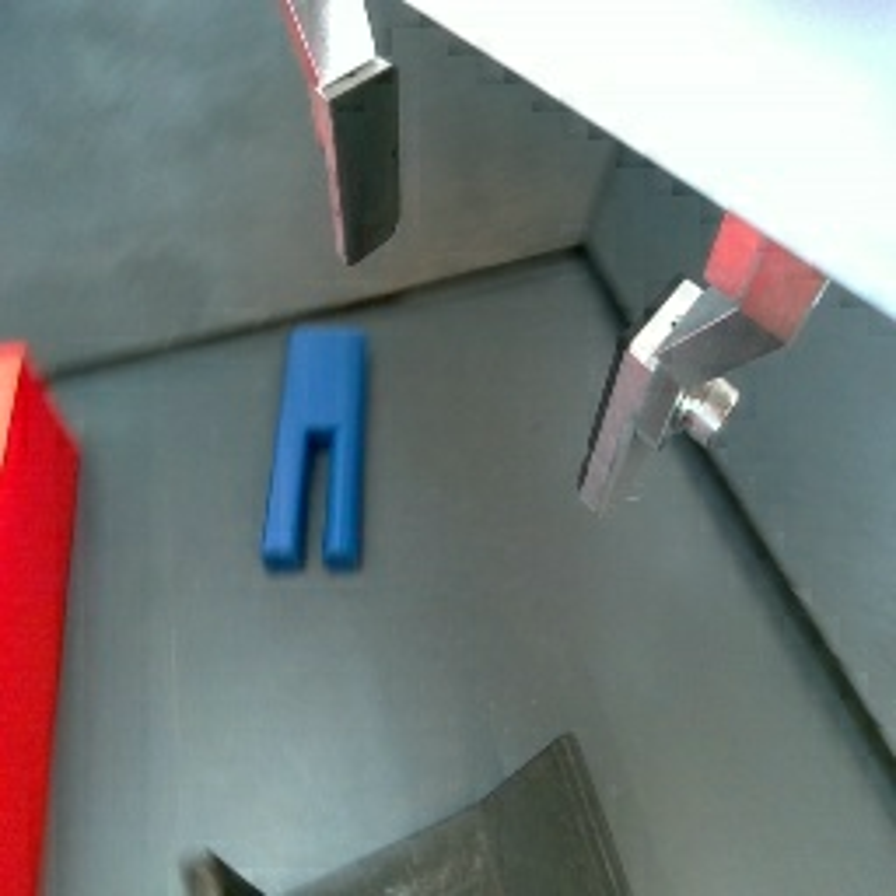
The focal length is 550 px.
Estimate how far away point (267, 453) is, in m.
0.266
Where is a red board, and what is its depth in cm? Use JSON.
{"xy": [40, 463], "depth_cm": 22.4}
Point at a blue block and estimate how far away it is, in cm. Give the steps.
Pixel: (323, 390)
Edge pixels: (277, 446), (361, 453)
Size in the image = √((361 - 277)² + (453 - 446)²) = 84 px
Actual size ≈ 3.8 cm
Distance = focal length × actual size / size in the image = 550 × 3.8 / 84 = 24.9 cm
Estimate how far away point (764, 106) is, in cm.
6.4
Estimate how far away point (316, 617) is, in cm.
22.7
